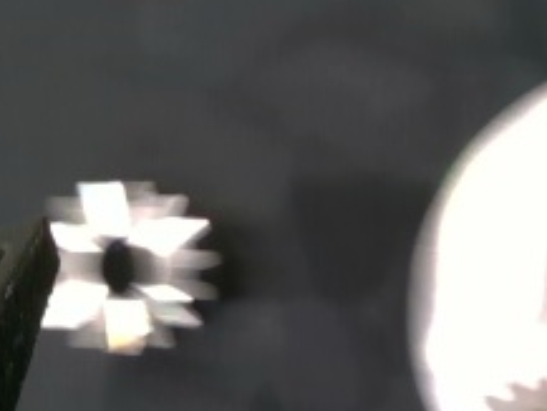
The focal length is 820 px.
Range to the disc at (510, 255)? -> That's 209 mm.
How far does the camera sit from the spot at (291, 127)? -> The spot at (291, 127) sits about 217 mm away.
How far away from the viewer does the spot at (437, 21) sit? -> The spot at (437, 21) sits about 216 mm away.
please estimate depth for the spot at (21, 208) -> About 219 mm.
